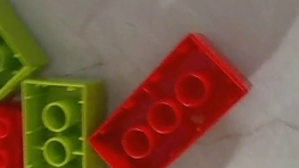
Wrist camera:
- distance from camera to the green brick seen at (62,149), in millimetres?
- 206 millimetres
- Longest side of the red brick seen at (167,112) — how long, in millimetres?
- 66 millimetres
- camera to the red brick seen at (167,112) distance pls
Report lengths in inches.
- 7.2 inches
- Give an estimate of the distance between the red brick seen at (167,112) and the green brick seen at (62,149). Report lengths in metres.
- 0.055 metres
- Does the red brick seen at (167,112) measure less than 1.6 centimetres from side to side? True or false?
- false
